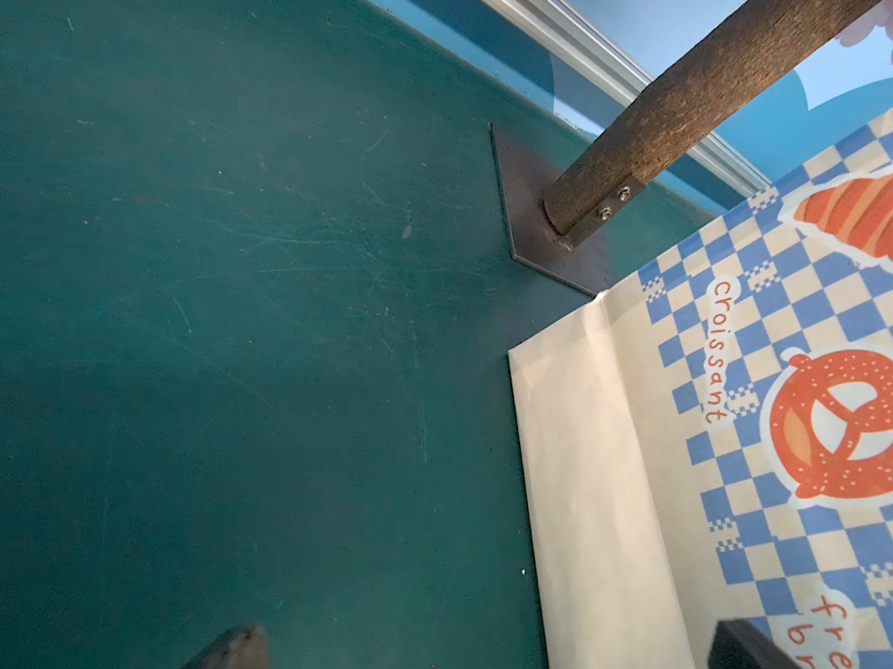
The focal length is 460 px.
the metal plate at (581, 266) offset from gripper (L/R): Right by 78 mm
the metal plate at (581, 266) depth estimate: 398 mm
